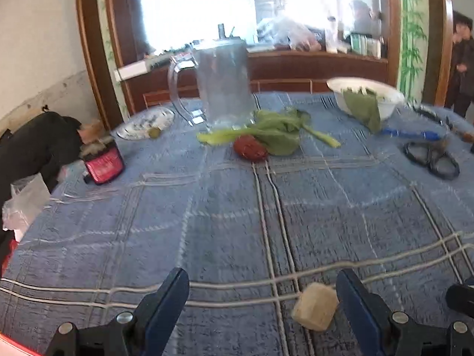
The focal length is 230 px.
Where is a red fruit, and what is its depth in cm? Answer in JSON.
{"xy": [250, 147], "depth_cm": 26.4}
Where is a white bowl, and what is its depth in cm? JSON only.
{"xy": [390, 107], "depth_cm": 33.3}
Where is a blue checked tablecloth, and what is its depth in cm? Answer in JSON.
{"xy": [227, 225], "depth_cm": 19.7}
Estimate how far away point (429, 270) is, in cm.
14.4
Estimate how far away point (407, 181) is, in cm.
20.6
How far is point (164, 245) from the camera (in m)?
0.184
